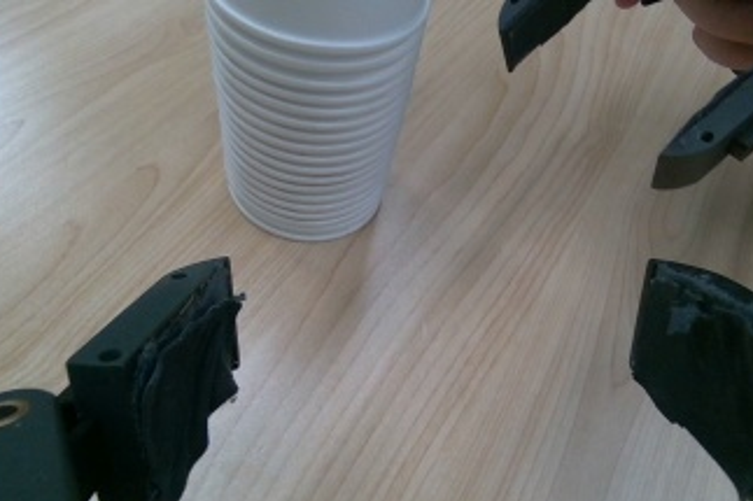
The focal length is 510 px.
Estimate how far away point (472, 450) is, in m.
0.19
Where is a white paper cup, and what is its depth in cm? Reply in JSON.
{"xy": [313, 57], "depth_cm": 14.7}
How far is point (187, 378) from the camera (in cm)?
7.9
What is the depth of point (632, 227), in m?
0.26
